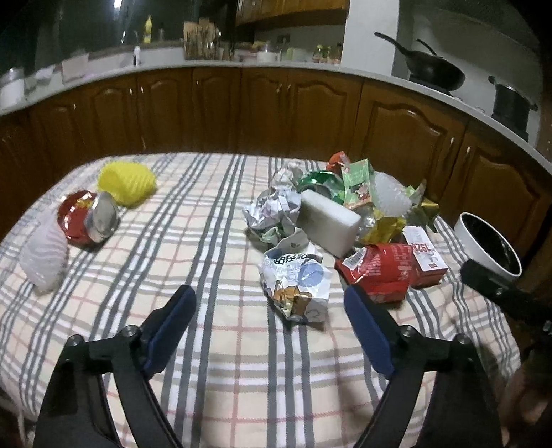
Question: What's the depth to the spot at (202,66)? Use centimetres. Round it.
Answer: 105cm

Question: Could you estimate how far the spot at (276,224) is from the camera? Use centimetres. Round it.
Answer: 23cm

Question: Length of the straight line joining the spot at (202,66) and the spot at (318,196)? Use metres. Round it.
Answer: 1.33m

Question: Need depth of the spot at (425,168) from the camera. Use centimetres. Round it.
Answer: 66cm

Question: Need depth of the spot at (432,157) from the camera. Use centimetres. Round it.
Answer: 62cm

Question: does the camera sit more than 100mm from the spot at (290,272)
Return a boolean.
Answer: true

